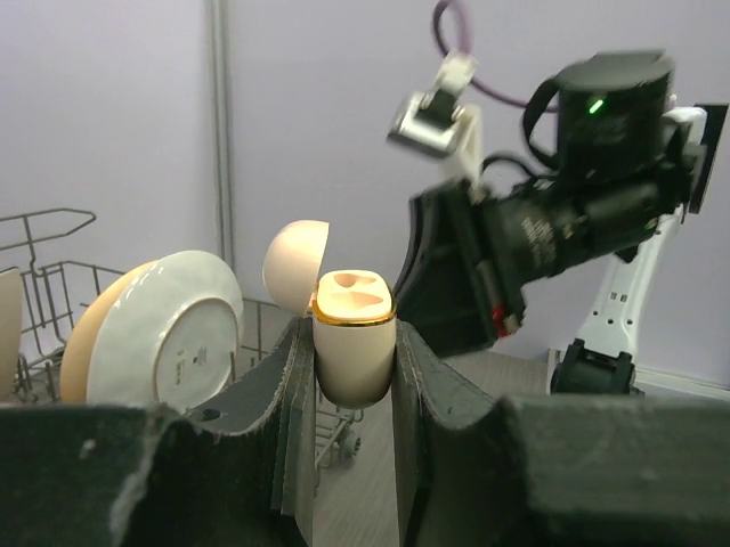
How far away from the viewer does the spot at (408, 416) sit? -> It's 8.3 centimeters away.
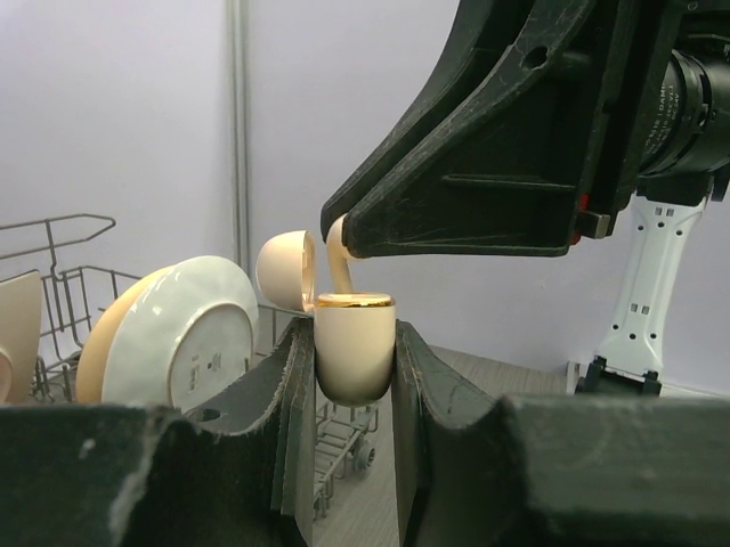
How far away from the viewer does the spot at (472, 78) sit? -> It's 15.6 centimeters away.
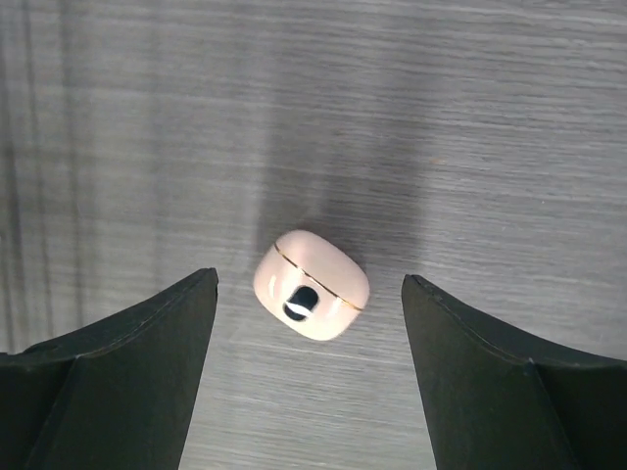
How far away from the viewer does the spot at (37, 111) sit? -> It's 19.6 centimeters away.
